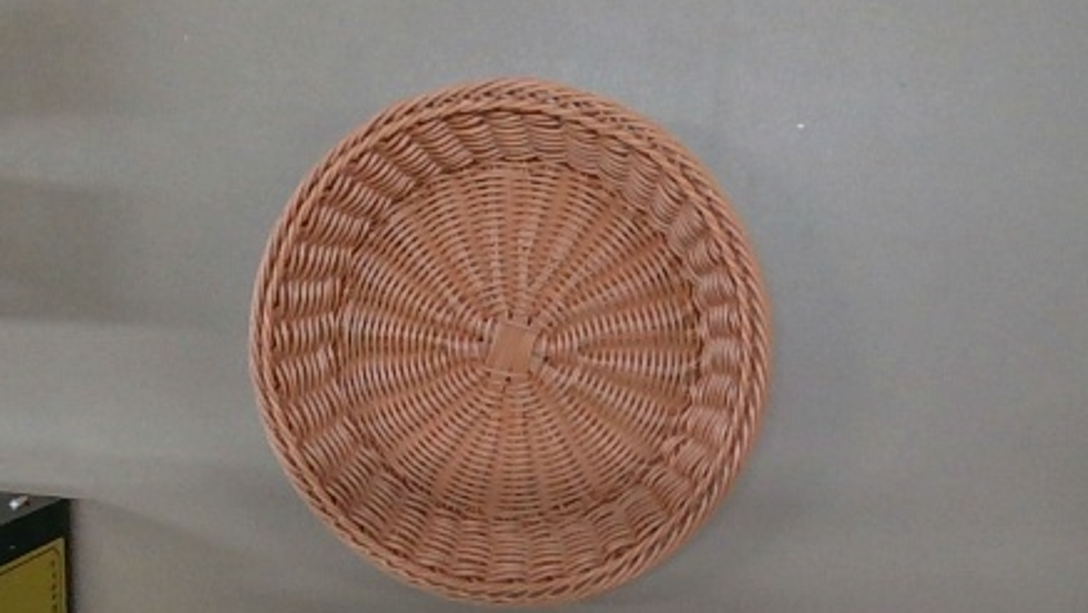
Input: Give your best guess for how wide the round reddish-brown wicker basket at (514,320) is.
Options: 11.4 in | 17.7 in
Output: 11.4 in
